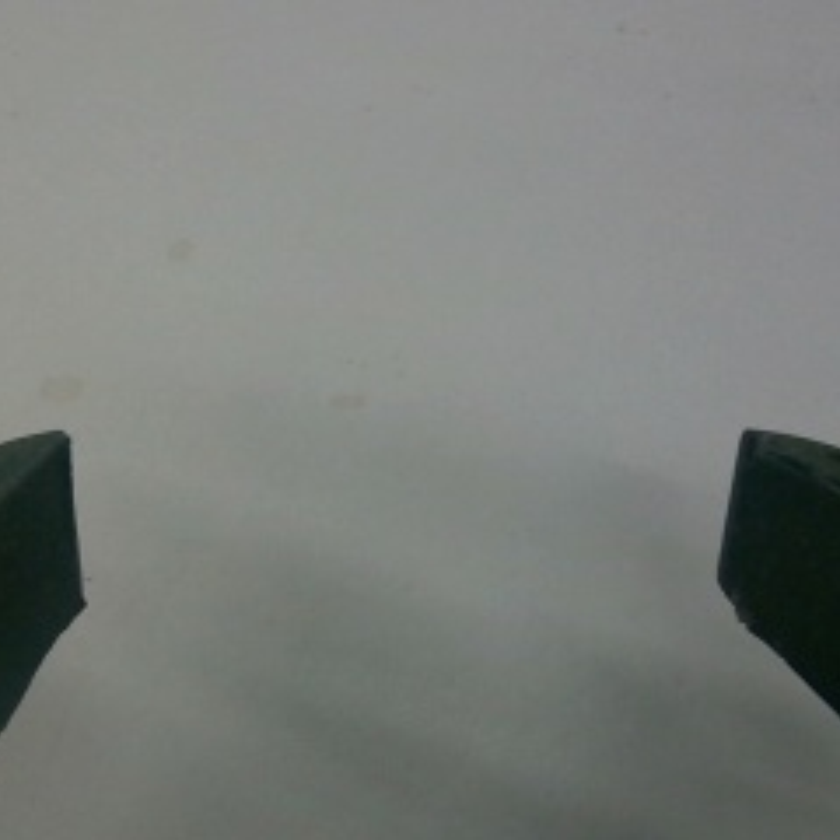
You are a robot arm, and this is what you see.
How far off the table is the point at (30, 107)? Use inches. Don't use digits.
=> Zero inches
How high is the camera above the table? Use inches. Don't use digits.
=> Five inches
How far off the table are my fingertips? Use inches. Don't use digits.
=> One inch
